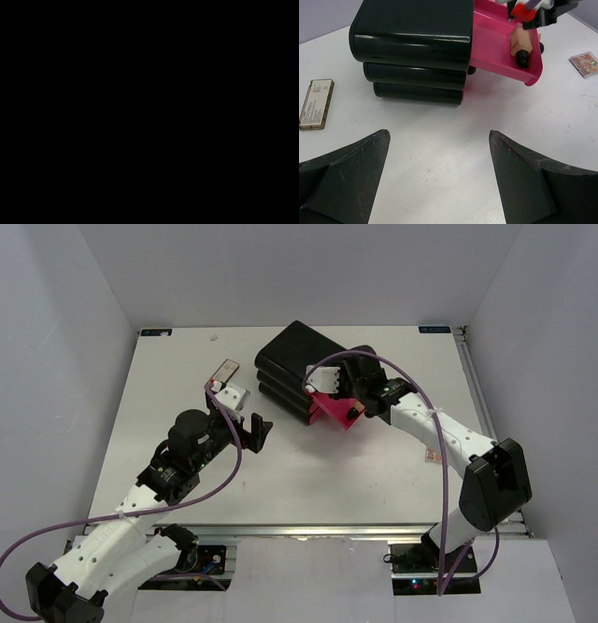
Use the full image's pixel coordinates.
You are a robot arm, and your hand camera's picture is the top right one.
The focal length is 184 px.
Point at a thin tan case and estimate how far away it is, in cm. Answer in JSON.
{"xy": [317, 104], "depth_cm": 41.3}
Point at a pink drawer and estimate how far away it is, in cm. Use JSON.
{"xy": [495, 46], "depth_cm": 36.4}
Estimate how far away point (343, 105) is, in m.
0.426
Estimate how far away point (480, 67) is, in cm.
31.6
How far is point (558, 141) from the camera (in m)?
0.398
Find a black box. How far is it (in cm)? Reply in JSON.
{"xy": [411, 28], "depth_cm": 28.3}
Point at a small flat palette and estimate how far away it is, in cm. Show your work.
Position in the image: (585, 64)
Edge pixels: (578, 54), (596, 75)
Span in pixels = sqrt((596 - 578)^2 + (75 - 54)^2) = 28 px
True span: about 7.2 cm
Depth = focal length * true span / span in pixels = 184 * 7.2 / 28 = 47.3 cm
